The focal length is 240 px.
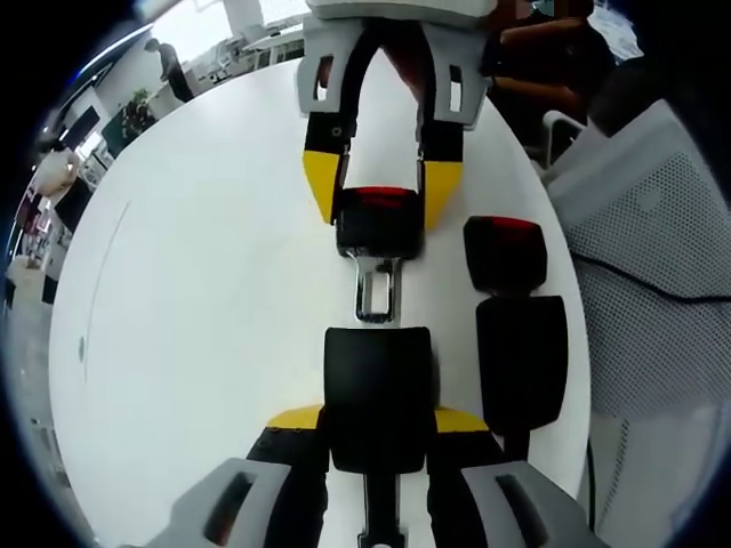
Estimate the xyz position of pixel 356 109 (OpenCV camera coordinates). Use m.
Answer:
(-0.010, -0.098, 0.104)

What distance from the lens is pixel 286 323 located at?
139 millimetres

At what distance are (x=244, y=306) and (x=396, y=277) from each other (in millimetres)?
101

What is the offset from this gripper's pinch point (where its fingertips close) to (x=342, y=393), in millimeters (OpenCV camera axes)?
(-18, -14, -18)

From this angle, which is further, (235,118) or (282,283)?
(235,118)

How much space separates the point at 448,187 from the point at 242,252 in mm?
145

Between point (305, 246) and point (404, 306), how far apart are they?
0.252ft

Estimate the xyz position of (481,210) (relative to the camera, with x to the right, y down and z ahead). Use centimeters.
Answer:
(7.9, -5.9, 16.3)

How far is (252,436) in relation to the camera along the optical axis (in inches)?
4.56

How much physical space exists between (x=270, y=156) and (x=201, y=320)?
6.33 inches

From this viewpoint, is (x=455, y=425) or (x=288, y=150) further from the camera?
(x=288, y=150)

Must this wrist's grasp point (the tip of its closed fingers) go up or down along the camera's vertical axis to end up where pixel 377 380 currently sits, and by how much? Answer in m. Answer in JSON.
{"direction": "up", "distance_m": 0.020}

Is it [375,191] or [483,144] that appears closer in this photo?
[375,191]

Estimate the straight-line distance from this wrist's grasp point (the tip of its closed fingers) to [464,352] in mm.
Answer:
55

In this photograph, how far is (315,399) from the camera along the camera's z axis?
0.407 ft

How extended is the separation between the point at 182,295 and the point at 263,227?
0.088 metres

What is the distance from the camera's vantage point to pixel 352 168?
0.589ft

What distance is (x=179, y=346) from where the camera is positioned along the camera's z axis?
0.443ft

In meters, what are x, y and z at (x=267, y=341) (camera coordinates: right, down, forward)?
(-0.066, 0.032, 0.136)

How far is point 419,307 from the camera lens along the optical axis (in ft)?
0.460

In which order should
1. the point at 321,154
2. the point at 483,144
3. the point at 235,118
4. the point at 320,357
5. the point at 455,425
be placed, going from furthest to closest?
the point at 235,118 > the point at 483,144 > the point at 320,357 > the point at 321,154 > the point at 455,425

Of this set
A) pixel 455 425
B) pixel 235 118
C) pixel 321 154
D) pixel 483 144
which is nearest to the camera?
pixel 455 425

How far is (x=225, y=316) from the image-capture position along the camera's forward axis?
0.465 ft

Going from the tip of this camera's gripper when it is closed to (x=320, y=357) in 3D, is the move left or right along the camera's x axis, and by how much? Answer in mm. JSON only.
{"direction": "left", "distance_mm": 35}

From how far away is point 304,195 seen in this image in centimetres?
17.2

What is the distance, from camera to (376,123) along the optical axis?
20.4 cm

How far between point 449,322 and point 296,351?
91mm
